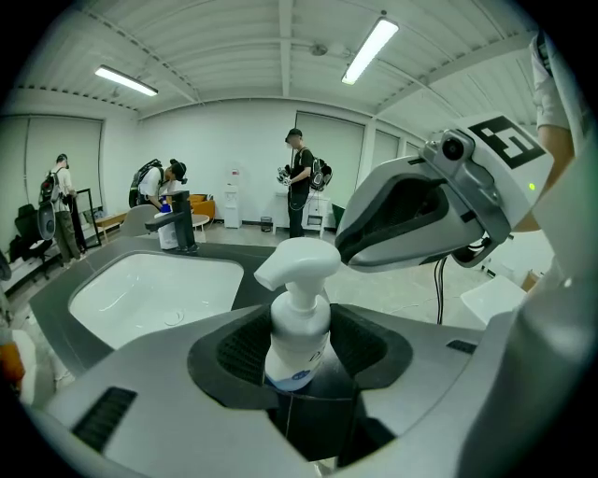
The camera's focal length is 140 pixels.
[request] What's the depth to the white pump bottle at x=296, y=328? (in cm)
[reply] 8.4 centimeters
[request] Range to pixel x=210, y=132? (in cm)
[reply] 235.7 centimeters
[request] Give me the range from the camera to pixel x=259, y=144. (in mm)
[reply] 2588 millimeters
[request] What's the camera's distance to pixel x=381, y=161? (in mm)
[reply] 3051 millimeters
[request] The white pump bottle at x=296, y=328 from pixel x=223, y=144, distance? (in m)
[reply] 3.567 meters
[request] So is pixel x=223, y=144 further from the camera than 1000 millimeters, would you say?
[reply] yes
